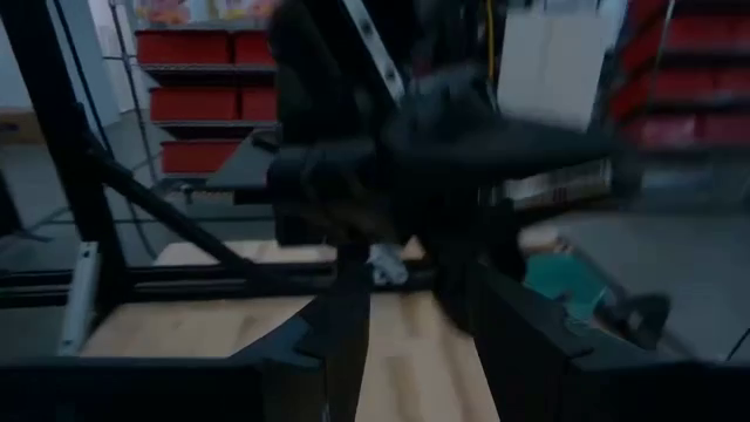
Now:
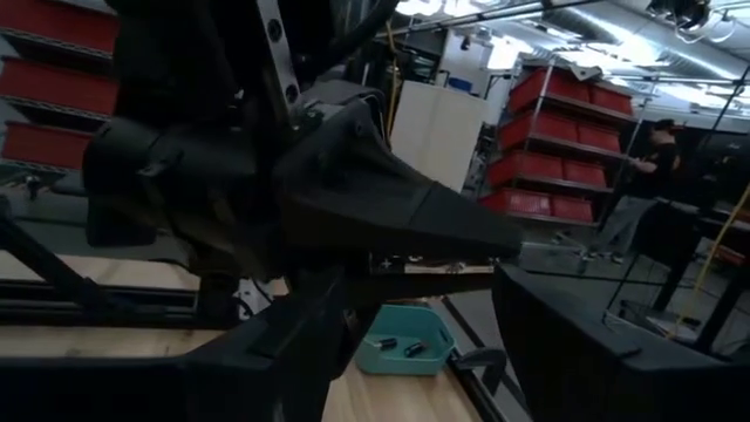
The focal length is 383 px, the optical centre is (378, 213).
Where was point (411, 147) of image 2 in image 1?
[526, 86]
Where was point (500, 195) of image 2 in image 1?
[630, 125]
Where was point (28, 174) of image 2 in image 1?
[183, 183]
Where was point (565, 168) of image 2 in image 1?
[716, 79]
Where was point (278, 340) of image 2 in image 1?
on the gripper
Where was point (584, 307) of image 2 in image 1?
on the gripper
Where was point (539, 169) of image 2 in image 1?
[678, 88]
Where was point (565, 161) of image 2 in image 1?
[715, 71]
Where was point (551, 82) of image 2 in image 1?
out of view
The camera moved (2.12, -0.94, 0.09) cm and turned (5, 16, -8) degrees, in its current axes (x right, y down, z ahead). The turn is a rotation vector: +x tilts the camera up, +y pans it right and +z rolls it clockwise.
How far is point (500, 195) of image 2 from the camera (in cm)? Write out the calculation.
Same point in image 1: (630, 125)
Lens distortion: small
With the camera's turn undone = (630, 125) rotated by (-5, -16, 8) degrees = (502, 192)
Disparity in y = 192 − 195 = -3 px, too small to triangulate
Depth ≈ 340.9 cm
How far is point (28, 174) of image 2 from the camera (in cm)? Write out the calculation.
Same point in image 1: (183, 183)
Lens distortion: small
With the camera's turn undone = (183, 183) rotated by (-5, -16, 8) degrees = (29, 173)
Disparity in x = 29 − 28 = 1 px, too small to triangulate
Depth ≈ 238.1 cm
